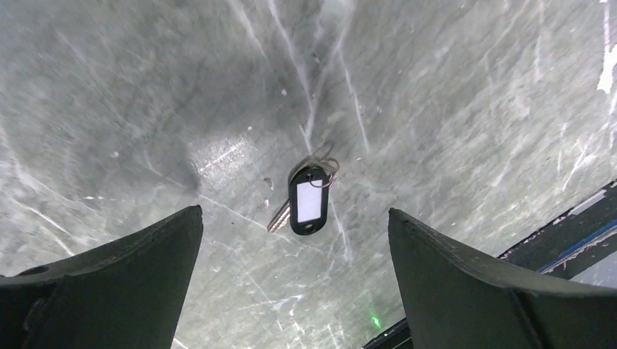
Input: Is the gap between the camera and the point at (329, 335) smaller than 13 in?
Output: Yes.
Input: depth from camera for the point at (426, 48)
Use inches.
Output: 6
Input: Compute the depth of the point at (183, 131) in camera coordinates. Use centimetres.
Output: 14
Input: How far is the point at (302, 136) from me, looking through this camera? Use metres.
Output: 0.16
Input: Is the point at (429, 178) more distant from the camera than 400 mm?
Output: No.
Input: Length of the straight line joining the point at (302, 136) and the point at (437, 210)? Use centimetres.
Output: 12
